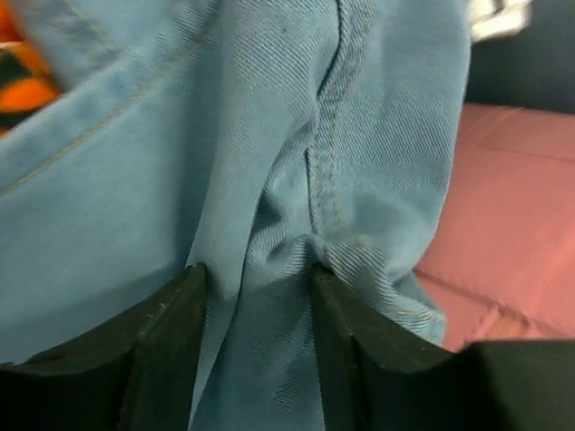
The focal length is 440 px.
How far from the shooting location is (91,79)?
12.5cm

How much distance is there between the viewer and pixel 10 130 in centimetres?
12.0

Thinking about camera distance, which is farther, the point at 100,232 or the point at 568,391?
the point at 100,232

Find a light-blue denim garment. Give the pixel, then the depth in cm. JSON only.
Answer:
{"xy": [284, 120], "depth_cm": 12.6}

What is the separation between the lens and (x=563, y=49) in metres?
0.220

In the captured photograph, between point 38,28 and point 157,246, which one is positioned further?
point 157,246

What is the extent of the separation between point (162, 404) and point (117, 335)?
0.062ft

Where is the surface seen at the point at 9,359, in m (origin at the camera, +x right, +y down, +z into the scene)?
(-0.086, 0.045, 0.132)

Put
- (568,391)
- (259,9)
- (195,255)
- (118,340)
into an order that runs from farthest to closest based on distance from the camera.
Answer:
(195,255) > (259,9) > (118,340) > (568,391)

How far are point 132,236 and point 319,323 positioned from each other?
0.069 m

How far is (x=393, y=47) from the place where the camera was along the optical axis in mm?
139

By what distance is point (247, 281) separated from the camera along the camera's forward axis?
0.141 metres

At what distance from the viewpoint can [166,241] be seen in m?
0.151

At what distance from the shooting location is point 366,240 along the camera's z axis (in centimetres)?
13.6

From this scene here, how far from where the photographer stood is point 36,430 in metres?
0.050

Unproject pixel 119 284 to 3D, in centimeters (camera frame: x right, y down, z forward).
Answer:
(-5.7, 2.3, 14.5)

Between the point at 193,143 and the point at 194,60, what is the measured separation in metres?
0.026
